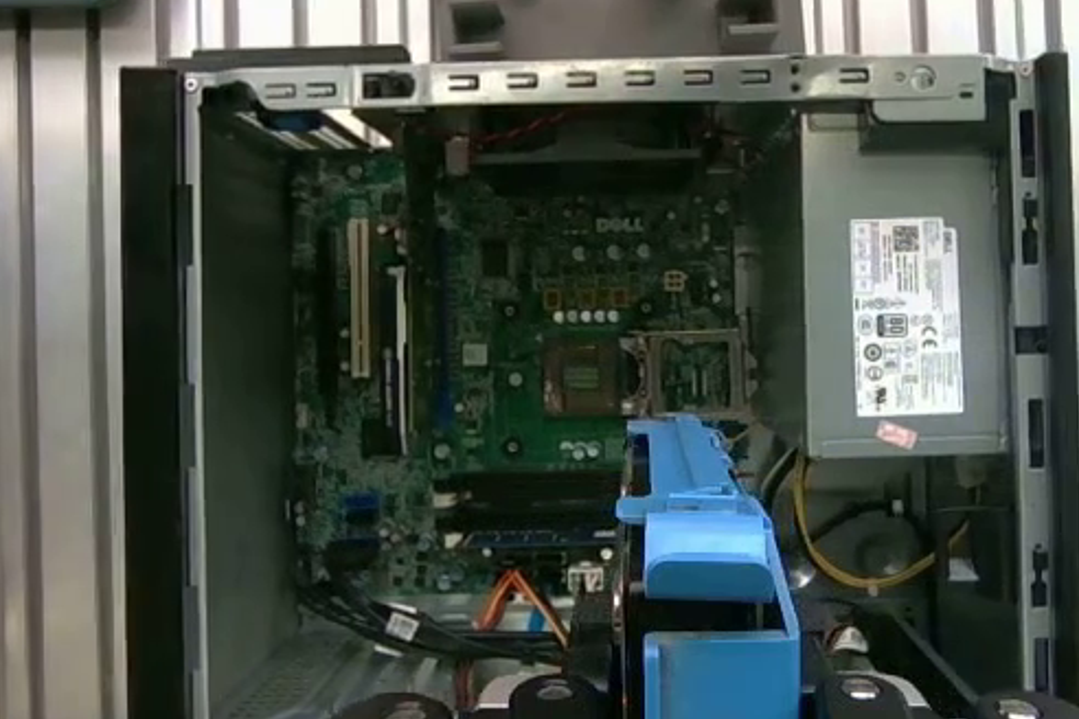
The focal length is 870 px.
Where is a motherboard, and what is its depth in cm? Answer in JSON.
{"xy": [487, 332], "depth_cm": 47.8}
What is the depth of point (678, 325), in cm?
47.8
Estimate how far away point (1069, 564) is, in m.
0.326
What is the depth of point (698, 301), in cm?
47.9
